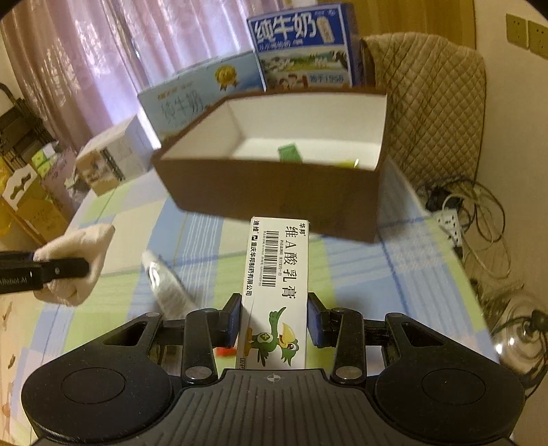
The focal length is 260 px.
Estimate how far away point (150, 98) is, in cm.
45.7
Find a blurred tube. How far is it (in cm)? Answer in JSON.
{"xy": [164, 285], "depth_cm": 33.3}
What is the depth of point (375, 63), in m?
0.473
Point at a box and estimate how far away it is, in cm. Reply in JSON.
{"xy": [274, 196], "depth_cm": 31.4}
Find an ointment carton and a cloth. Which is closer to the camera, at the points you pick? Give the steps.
Ointment carton: at (277, 274), depth ≈ 13.8 cm
Cloth: at (94, 242), depth ≈ 19.9 cm
Compare the depths: 13.8 < 19.9
Answer: ointment carton
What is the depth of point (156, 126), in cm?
51.0
